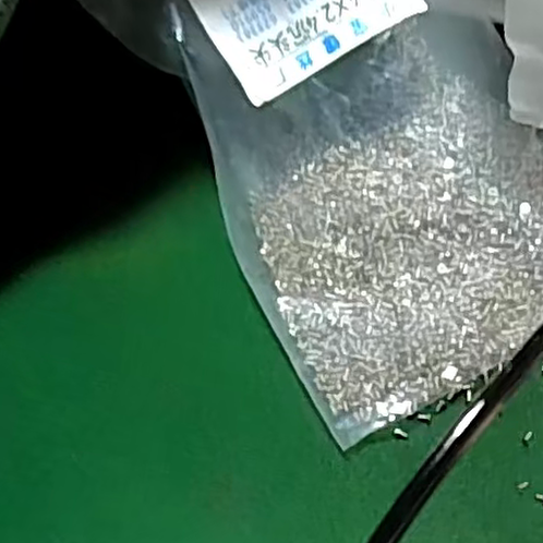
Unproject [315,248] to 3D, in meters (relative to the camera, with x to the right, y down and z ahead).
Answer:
(0.012, -0.006, 0.202)

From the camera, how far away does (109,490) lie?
211 mm

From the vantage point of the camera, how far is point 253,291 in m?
0.199

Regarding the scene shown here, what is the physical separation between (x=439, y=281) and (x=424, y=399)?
0.031 metres

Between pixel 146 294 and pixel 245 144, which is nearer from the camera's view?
pixel 245 144

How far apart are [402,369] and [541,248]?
0.156 ft

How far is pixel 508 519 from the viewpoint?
189 millimetres

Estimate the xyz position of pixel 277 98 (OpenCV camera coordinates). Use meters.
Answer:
(0.002, -0.040, 0.189)

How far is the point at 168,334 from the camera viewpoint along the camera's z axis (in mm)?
213

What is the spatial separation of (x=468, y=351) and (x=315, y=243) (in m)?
0.049

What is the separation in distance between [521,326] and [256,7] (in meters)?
0.100

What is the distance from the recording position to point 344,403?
0.648 ft

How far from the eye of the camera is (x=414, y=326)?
0.635ft

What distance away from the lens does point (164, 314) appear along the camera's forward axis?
0.213 metres

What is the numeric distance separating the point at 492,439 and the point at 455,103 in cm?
9.0

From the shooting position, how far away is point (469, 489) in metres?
0.193

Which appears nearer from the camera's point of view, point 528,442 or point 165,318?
point 528,442

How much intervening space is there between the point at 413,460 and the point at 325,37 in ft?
0.351

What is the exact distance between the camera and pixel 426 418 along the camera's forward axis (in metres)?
0.196

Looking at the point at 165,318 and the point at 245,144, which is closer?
the point at 245,144

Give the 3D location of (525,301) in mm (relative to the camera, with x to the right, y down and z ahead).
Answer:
(66, 7, 193)
